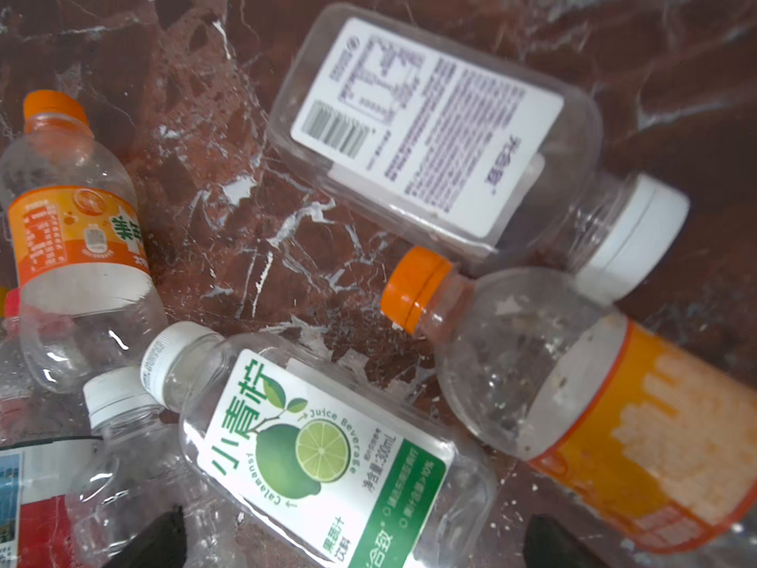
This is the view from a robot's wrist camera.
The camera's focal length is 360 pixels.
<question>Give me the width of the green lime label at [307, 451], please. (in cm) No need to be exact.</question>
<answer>6 cm</answer>
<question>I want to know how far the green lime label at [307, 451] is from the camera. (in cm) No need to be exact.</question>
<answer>14 cm</answer>
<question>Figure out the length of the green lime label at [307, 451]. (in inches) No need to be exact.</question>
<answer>4 in</answer>
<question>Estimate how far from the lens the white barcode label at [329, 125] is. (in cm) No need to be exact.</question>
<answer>15 cm</answer>
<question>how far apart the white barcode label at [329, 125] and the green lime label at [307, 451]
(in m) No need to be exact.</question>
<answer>0.12 m</answer>
